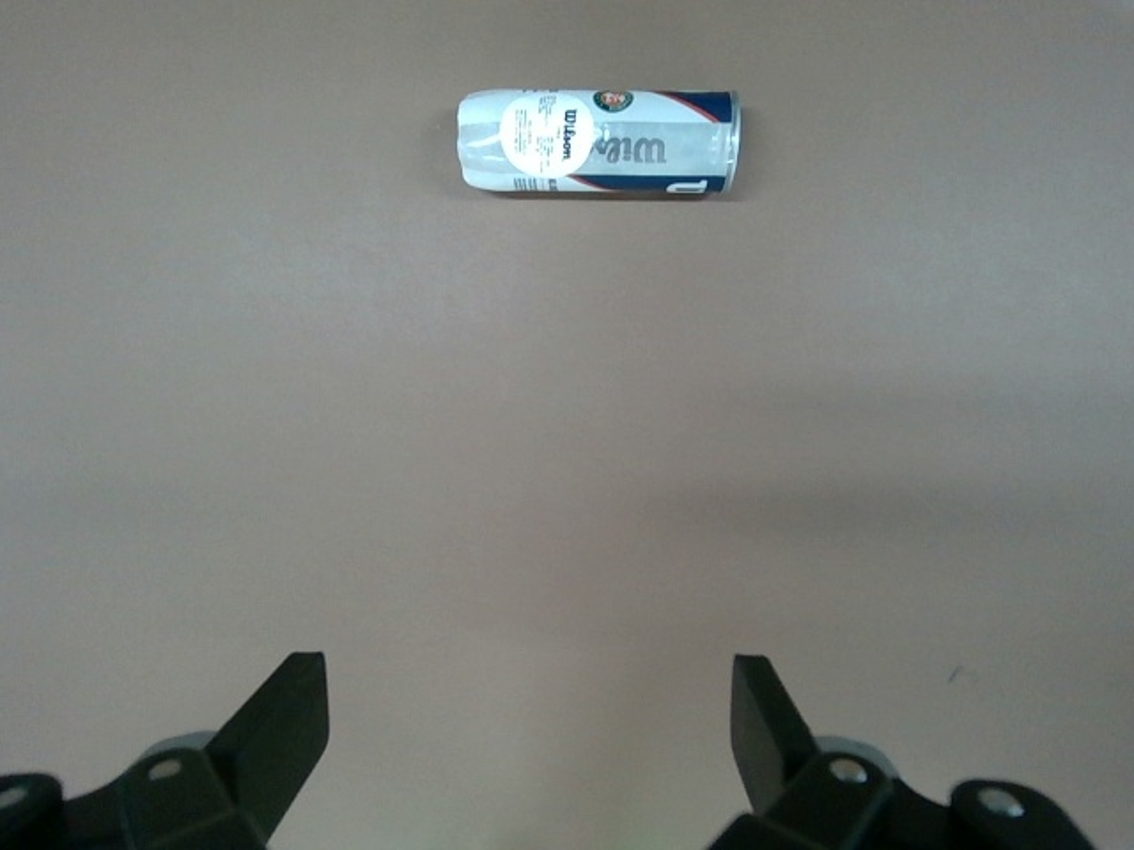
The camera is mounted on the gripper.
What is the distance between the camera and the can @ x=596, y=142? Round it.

The camera is 20 inches from the can @ x=596, y=142.

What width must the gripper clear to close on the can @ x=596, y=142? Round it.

I'd estimate 3 inches.

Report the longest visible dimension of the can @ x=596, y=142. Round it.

Best guess, 8 inches.

